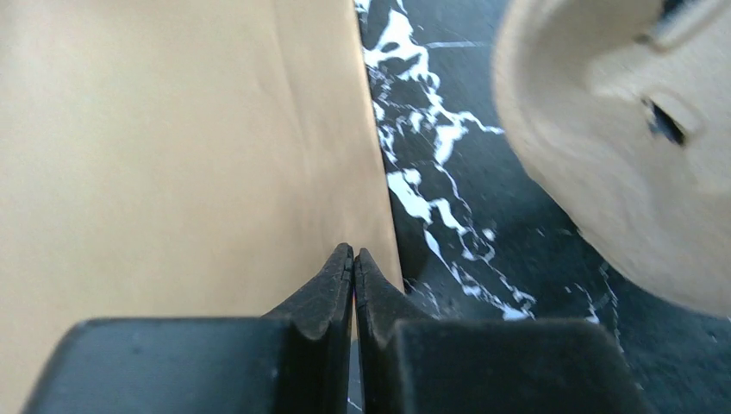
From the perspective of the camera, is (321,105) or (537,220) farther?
(321,105)

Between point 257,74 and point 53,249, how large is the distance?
0.122 m

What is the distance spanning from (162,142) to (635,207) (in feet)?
0.620

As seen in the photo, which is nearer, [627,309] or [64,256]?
[627,309]

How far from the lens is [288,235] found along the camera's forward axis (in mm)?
196

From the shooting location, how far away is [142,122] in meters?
0.177

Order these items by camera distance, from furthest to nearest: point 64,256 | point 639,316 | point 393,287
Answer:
point 64,256
point 639,316
point 393,287

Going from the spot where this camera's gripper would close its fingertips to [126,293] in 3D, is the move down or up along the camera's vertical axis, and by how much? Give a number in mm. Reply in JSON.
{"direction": "down", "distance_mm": 22}

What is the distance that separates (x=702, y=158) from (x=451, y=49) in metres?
0.094

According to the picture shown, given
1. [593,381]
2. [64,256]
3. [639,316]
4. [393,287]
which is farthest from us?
[64,256]

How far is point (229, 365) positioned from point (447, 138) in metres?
0.149

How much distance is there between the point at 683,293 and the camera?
0.089 metres

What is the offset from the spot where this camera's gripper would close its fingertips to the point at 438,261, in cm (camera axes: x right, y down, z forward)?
(4.0, 0.7, 2.9)

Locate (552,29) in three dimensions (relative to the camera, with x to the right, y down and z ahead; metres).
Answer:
(0.051, -0.048, 0.098)

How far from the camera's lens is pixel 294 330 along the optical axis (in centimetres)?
3.9

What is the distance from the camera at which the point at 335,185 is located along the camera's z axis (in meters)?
0.190

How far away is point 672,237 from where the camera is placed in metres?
0.091

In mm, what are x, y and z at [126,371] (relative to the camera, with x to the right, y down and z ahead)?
(-19, 13, 31)

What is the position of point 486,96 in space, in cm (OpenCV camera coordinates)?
(5.2, -4.7, 15.2)

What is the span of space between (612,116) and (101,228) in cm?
20.8

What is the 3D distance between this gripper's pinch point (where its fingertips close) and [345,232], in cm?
4.4

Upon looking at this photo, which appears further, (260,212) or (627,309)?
(260,212)

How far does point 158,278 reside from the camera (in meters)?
0.182

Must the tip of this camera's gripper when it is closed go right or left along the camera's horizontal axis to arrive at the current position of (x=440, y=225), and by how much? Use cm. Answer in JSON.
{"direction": "right", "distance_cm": 4.0}

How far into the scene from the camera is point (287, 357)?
0.038m

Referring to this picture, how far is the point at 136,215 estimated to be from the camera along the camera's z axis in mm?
177

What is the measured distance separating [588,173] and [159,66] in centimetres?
18.6
